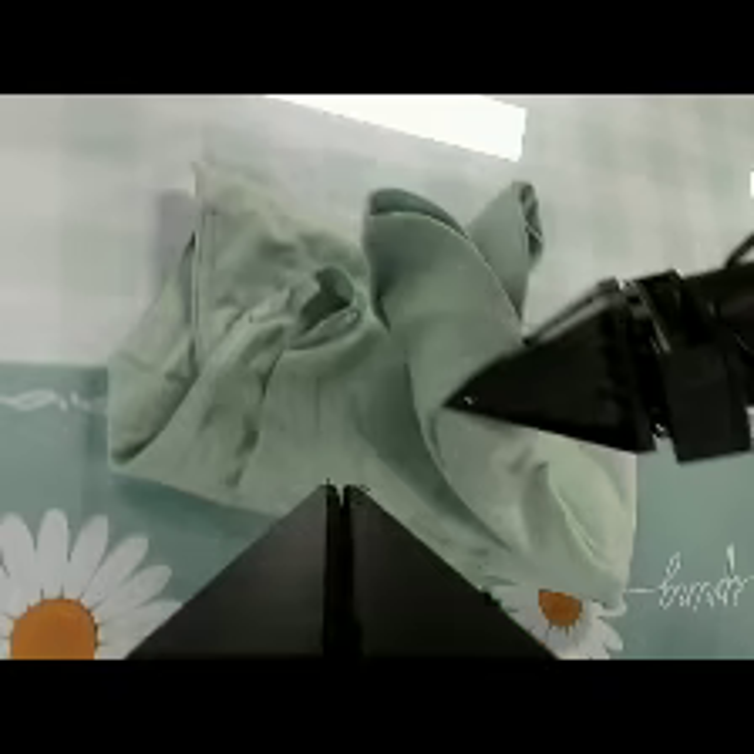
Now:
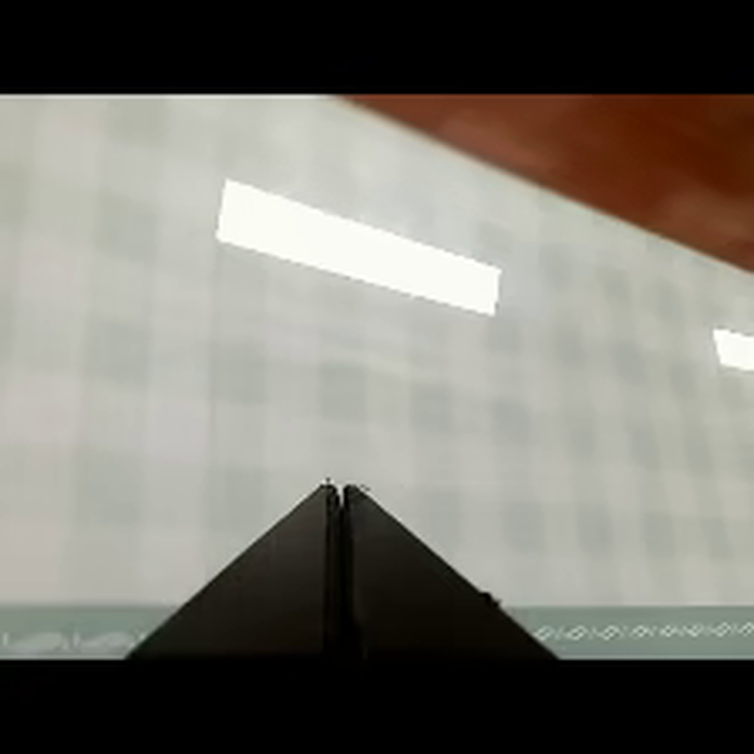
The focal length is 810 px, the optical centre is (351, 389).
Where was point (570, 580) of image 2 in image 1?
hidden
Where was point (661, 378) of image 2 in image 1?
[695, 183]
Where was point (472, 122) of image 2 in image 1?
out of view
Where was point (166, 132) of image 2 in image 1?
out of view
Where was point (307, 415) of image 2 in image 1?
[314, 200]
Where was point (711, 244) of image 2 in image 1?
out of view
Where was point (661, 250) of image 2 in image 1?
out of view
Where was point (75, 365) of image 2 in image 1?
[56, 130]
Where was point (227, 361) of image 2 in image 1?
[224, 137]
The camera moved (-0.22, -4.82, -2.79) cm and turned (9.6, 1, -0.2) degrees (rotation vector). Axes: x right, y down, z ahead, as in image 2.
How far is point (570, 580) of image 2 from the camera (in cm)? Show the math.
Match in image 1: hidden, so can't triangulate
Depth by eye ~ 61.2 cm
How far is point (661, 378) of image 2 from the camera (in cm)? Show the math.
Match in image 1: (695, 183)
Lens distortion: small
Without the rotation = (695, 183) rotated by (-9.6, -1, 0.2) degrees = (670, 325)
Shift in y = 325 - 378 = -53 px
Pixels from centre = 325 - 389 = -64 px
Depth = (focal length * move down - pixels from centre * move ahead) / shift = (810 * (-4.82) - (-64) * (-2.79)) / (-53) = (-3904.2 - 178.56) / (-53) = -4082.76 / (-53) = 77.0 cm
